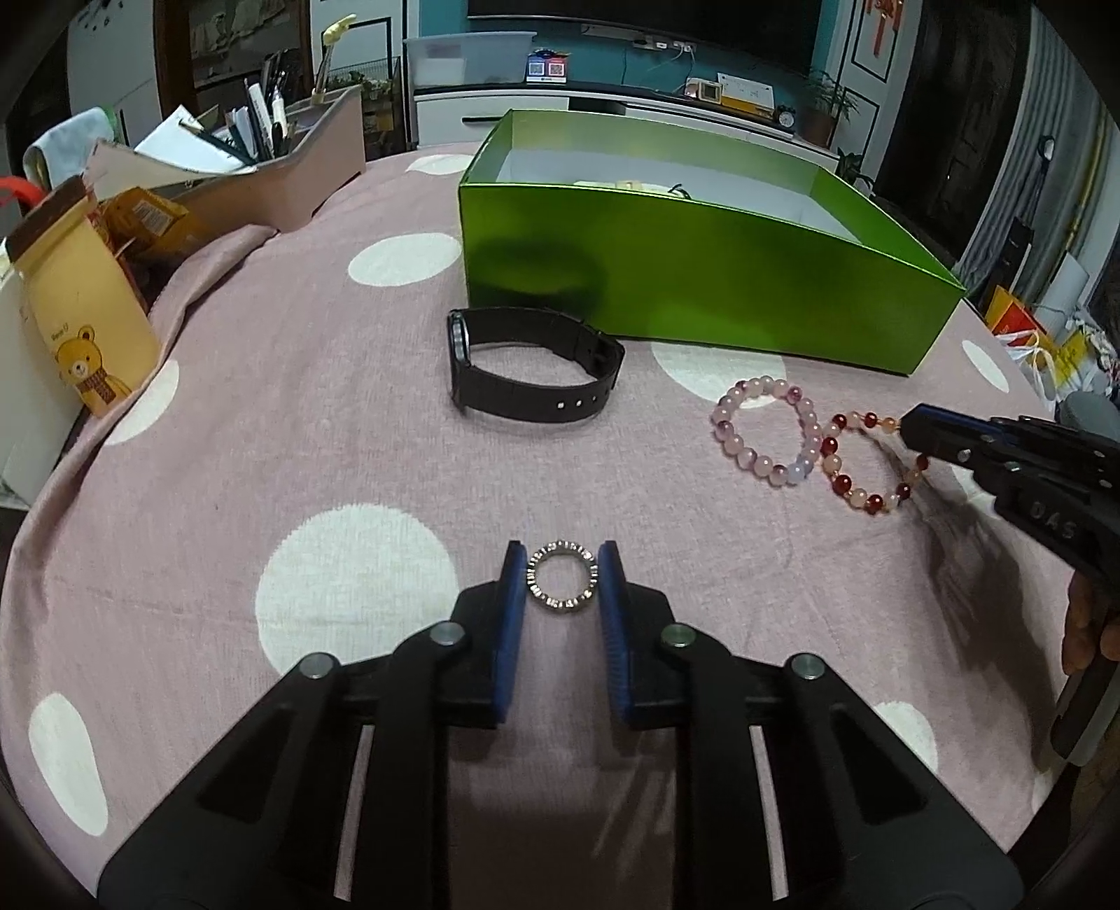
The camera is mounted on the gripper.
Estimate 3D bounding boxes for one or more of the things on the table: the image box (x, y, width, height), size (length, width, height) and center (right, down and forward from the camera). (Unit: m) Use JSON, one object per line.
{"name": "black wristwatch", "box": [447, 307, 177, 117], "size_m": [0.066, 0.054, 0.031], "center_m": [-0.009, -0.038, 0.163]}

